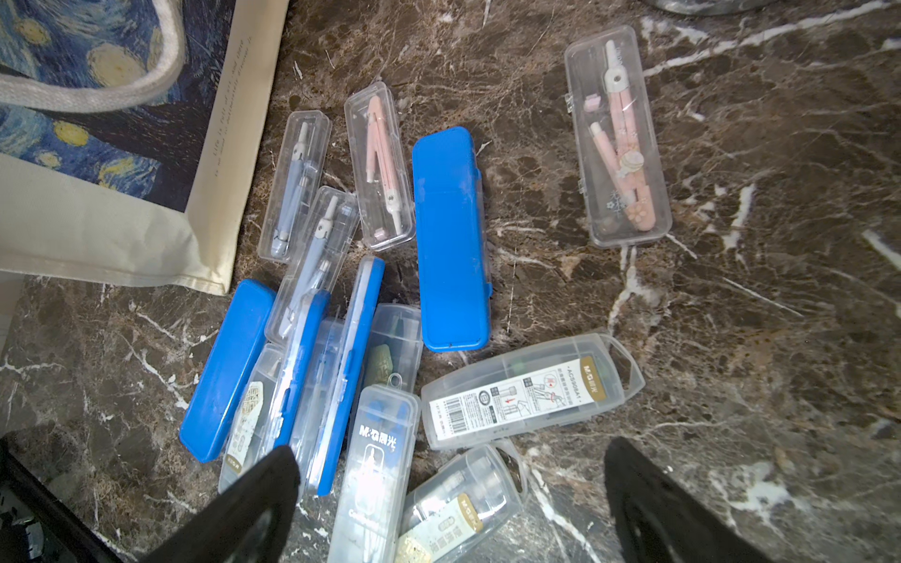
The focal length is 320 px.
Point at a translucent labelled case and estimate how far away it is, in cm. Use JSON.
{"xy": [624, 186], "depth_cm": 19.8}
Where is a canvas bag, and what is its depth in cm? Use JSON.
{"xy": [136, 124], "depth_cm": 23.5}
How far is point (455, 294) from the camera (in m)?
0.224
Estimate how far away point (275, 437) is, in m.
0.222
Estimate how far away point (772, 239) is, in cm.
18.1
